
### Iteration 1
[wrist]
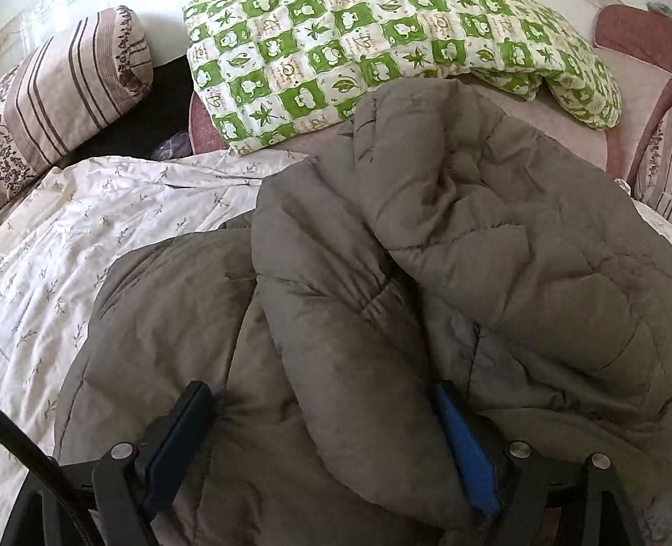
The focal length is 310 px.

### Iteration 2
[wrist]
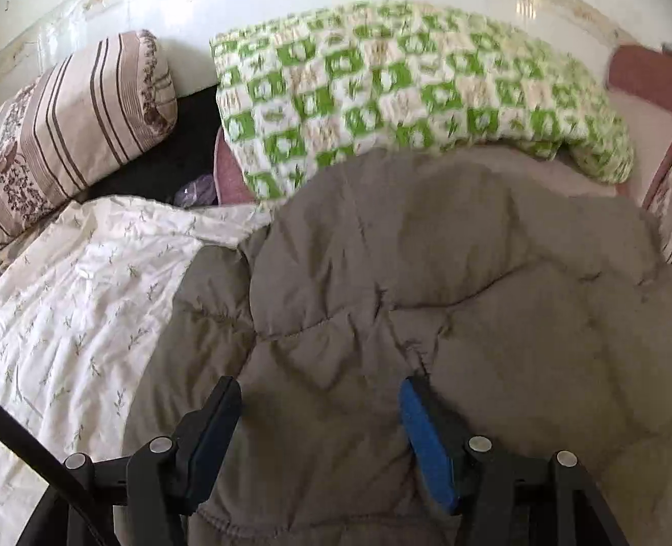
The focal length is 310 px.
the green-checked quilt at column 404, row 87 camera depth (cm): 30.3
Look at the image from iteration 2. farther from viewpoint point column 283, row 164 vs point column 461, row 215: point column 283, row 164
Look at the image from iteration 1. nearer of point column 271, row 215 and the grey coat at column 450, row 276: grey coat at column 450, row 276
